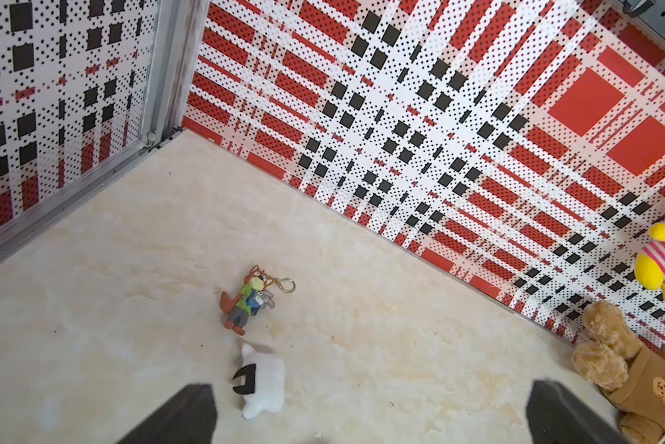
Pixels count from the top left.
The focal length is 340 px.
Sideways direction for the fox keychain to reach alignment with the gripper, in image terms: right.
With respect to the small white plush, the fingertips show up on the right side of the frame.
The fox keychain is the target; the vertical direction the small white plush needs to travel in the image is up.
